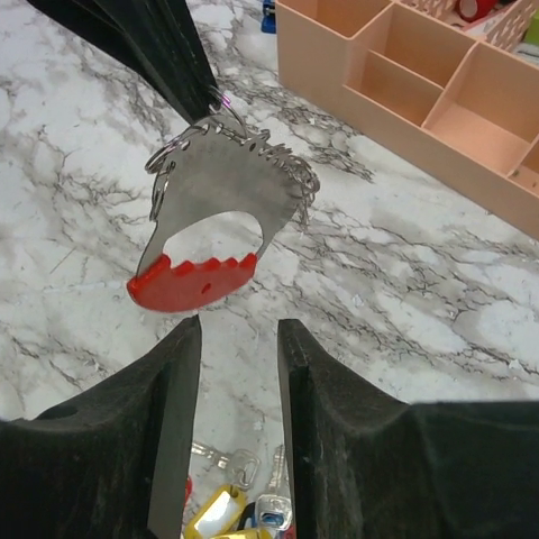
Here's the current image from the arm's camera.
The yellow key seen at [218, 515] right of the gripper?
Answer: No.
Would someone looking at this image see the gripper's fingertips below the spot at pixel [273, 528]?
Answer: No.
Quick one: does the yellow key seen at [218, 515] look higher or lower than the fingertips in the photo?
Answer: Lower.
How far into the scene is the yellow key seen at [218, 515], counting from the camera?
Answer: 29.0 centimetres.
